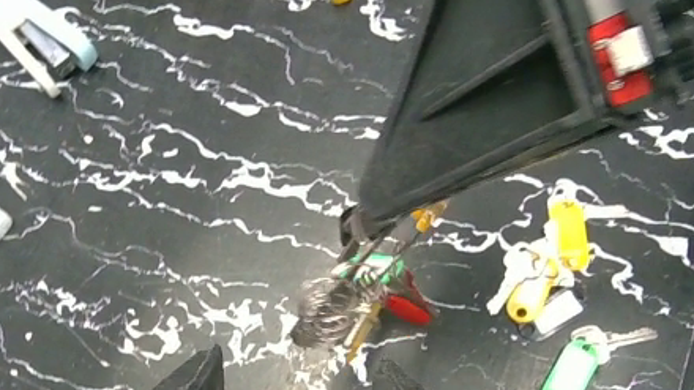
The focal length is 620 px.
Q1. Moving your eyes downward from the top of the picture, which do you hit first: the metal key at <604, 340> or the yellow key at <567, 213>?
A1. The yellow key

Q2. Suppose the planner flips the frame vertically. Which side, right or left, holds the metal key at <604, 340>?
A2. Right

Q3. Is 'go right' good advice for getting the gripper to the green-headed key at <578, 363>, judging by the camera view?
A3. Yes

